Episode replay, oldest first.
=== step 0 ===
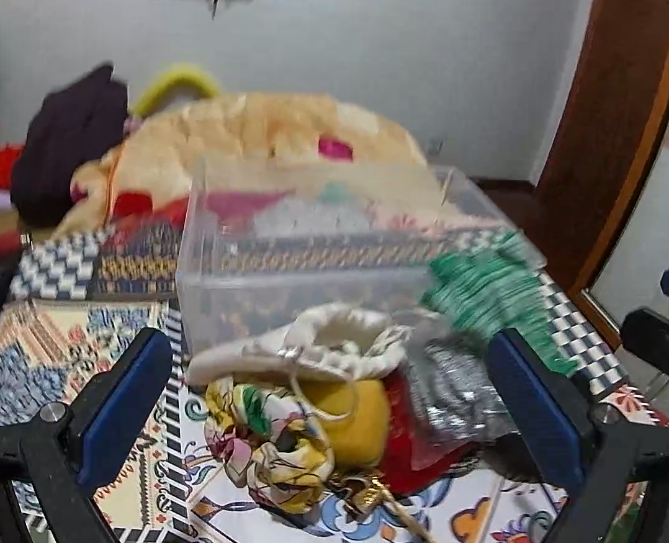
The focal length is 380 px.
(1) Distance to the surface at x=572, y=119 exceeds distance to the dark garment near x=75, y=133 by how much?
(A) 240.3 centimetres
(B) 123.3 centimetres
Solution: (B) 123.3 centimetres
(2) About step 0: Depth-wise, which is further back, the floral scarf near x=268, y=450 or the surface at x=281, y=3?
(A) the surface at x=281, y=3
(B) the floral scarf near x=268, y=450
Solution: (A) the surface at x=281, y=3
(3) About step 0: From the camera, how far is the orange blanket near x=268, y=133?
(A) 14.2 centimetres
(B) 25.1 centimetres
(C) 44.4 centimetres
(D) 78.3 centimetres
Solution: (D) 78.3 centimetres
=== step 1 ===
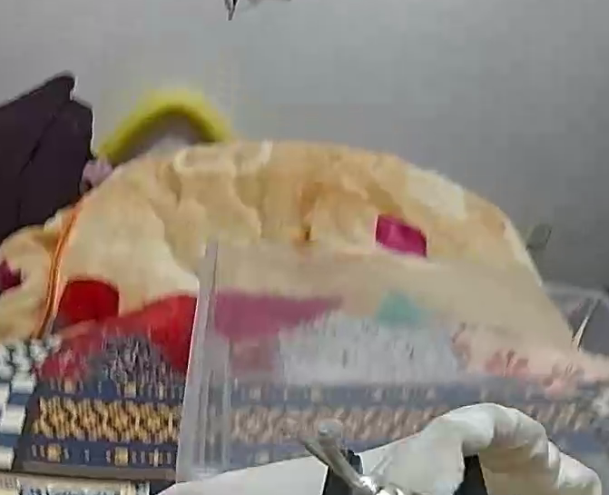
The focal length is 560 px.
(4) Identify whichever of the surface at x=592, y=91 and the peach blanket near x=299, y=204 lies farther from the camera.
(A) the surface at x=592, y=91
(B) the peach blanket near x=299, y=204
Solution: (A) the surface at x=592, y=91
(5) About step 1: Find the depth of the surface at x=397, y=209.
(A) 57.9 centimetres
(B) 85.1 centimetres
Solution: (B) 85.1 centimetres
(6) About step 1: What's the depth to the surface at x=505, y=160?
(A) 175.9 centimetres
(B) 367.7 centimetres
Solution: (A) 175.9 centimetres
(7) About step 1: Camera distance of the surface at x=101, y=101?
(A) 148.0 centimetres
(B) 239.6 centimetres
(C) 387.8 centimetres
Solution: (A) 148.0 centimetres
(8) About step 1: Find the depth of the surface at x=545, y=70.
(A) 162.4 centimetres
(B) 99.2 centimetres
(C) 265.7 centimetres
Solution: (A) 162.4 centimetres
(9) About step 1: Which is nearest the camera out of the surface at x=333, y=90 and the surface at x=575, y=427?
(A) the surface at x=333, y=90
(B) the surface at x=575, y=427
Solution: (B) the surface at x=575, y=427
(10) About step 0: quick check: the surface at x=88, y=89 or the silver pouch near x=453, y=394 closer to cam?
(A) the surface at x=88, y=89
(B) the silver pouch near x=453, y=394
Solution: (B) the silver pouch near x=453, y=394
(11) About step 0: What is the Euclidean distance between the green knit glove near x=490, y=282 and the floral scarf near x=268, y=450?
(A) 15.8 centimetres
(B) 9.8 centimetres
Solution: (A) 15.8 centimetres
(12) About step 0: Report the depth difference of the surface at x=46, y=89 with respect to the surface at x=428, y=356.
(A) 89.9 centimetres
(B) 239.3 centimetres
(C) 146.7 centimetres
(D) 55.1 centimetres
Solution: (A) 89.9 centimetres
